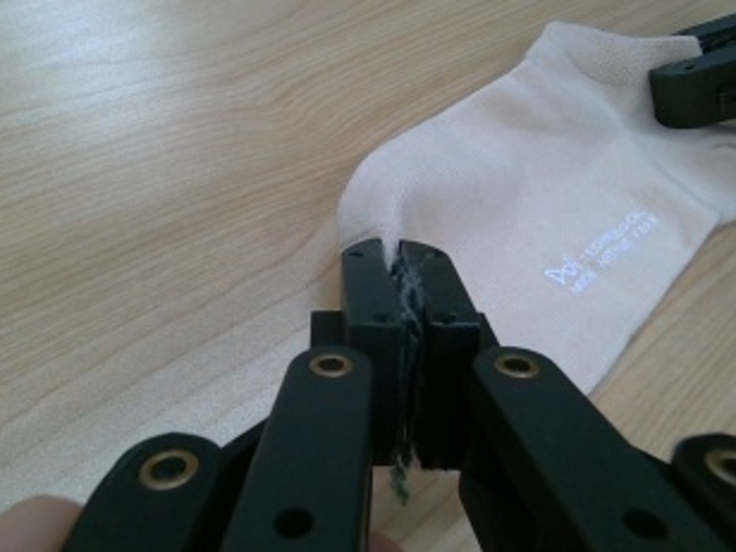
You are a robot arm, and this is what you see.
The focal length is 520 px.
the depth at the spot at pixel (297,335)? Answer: About 5 inches.
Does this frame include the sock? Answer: Yes.
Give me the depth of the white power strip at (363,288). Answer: I can't find the white power strip in this picture.
